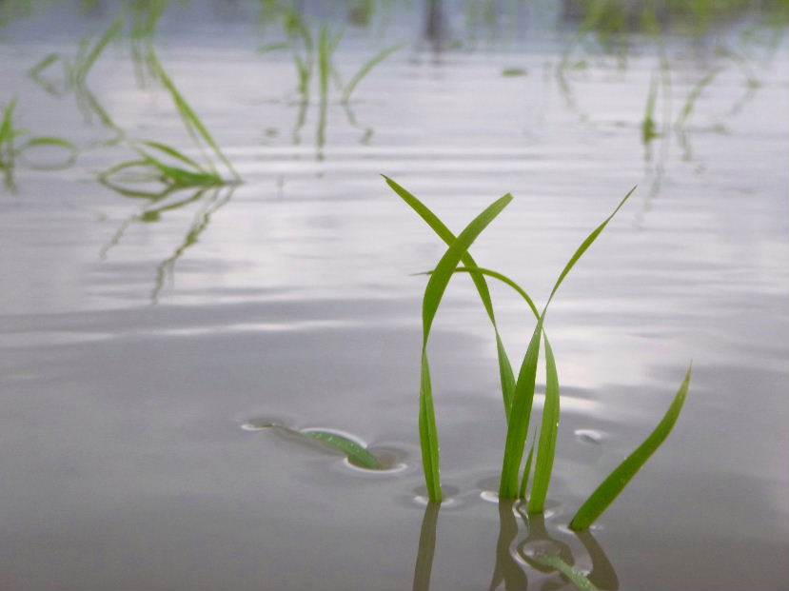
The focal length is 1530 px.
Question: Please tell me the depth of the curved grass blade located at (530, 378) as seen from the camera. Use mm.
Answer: The curved grass blade located at (530, 378) lies at roughly 505 mm from the camera.

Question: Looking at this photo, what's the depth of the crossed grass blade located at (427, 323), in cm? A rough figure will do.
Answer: The distance from the camera to the crossed grass blade located at (427, 323) is 50 cm.

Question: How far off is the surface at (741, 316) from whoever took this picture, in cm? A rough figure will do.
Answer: Seen from the camera, the surface at (741, 316) lies at a depth of 73 cm.

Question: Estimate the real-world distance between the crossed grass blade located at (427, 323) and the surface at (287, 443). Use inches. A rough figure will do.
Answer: distance from the crossed grass blade located at (427, 323) to the surface at (287, 443) is roughly 4 in

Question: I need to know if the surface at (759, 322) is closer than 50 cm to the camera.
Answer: no

